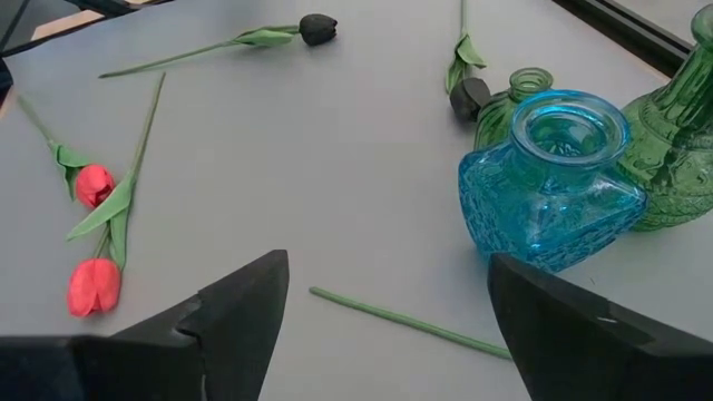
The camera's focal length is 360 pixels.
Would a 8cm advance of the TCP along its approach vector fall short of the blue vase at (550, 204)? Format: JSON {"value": false}
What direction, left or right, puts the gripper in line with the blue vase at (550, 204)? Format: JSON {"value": "right"}
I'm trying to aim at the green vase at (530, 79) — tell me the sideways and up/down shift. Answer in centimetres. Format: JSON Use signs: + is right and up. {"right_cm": 10.4, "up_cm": 4.8}
